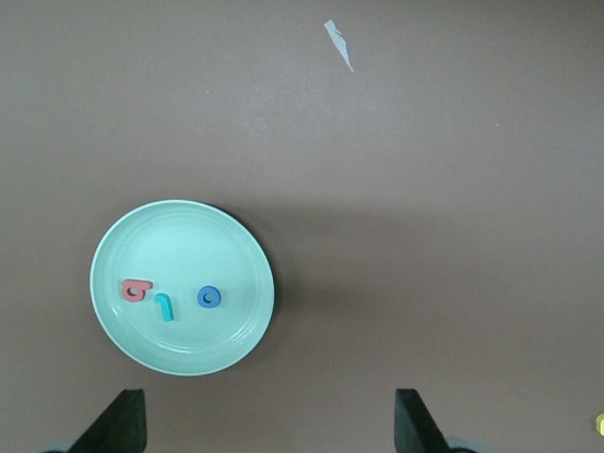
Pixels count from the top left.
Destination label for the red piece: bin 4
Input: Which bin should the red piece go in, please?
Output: The red piece should go in bin 4.
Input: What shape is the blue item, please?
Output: It is shaped like a ring, with a hole in the middle.
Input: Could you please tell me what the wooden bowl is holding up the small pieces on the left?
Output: Sorry, it's a smooth pale turquoise plate, not a wooden bowl.
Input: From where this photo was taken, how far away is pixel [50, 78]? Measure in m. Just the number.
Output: 0.438
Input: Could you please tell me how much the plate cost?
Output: I'm sorry, but I can't tell the plate's price from the photo.
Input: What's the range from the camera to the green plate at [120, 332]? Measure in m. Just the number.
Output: 0.465
